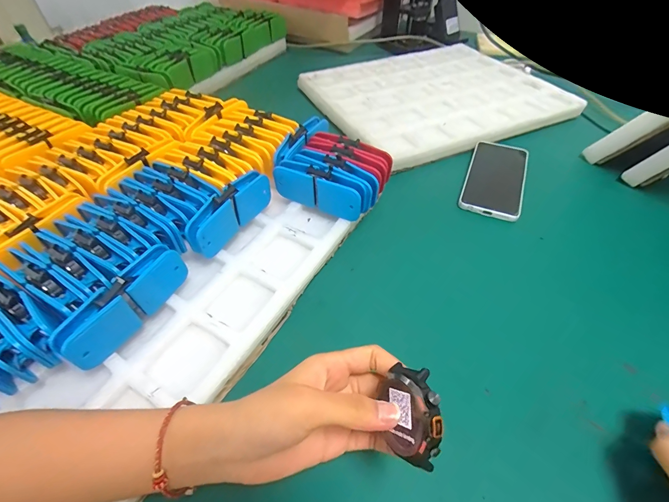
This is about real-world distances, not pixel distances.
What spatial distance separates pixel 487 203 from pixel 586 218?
0.129 m

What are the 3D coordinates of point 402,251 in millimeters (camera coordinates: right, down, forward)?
(84, 1, 409)

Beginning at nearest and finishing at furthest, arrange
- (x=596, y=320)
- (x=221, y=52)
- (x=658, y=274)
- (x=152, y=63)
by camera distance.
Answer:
(x=596, y=320)
(x=658, y=274)
(x=152, y=63)
(x=221, y=52)

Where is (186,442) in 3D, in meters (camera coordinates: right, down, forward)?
(-0.089, 0.115, 0.199)

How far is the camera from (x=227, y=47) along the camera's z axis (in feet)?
2.252

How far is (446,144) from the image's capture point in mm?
522

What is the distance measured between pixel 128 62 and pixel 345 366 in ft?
2.320

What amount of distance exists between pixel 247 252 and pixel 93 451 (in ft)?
0.688

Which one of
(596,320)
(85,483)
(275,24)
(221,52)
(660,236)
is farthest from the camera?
(275,24)

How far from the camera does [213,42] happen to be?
2.240 ft

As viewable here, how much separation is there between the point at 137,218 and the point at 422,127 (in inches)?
17.38

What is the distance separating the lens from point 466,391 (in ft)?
1.010

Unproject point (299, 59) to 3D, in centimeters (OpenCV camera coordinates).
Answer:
(-8.6, -47.3, 81.7)

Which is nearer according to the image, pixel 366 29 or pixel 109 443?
pixel 109 443

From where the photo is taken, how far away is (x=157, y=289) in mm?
303

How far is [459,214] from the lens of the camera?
0.448 meters

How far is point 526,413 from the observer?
28.8 cm

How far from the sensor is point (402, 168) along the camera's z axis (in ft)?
1.661

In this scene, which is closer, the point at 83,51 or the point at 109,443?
the point at 109,443

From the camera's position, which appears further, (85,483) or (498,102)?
(498,102)

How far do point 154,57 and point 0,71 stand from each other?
0.807 feet

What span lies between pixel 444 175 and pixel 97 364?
0.472m

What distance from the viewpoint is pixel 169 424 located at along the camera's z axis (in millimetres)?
206
